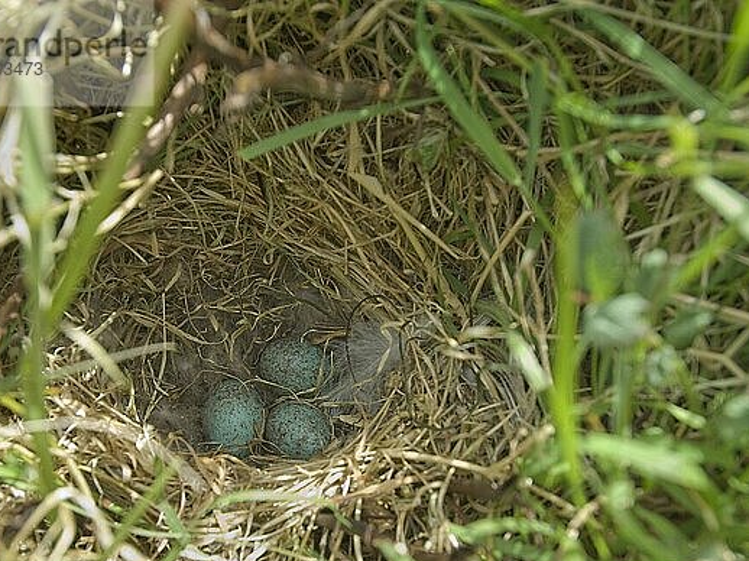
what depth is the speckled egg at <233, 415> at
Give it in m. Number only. 0.399
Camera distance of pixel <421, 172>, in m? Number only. 0.374
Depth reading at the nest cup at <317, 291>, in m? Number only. 0.422
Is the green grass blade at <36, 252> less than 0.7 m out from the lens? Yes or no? yes
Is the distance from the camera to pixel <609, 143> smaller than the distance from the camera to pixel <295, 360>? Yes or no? yes
